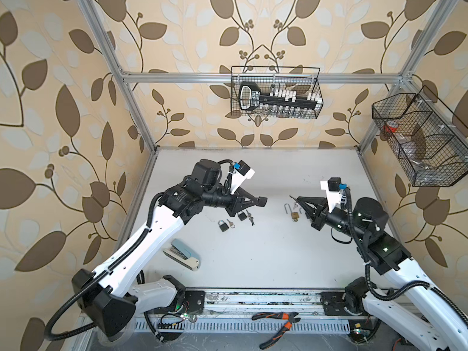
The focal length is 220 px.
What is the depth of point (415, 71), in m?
0.891
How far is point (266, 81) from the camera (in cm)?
93.2
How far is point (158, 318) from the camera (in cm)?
72.8
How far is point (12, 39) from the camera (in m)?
0.527
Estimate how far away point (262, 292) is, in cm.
78.3
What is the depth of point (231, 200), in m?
0.602
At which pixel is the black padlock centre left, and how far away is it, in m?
(224, 226), 0.935 m
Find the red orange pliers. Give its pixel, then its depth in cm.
(291, 316), 72.2 cm
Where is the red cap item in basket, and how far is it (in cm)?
(391, 126), 89.3 cm
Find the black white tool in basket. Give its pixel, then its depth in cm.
(250, 96), 85.8 cm
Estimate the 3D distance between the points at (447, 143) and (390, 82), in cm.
38.6
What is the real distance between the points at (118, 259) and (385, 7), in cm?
109.0
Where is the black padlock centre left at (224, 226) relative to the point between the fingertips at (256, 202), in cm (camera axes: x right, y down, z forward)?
-12.4, 14.3, 26.4
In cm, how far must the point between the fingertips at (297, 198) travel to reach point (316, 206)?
6.8
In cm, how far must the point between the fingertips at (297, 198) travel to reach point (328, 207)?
10.5
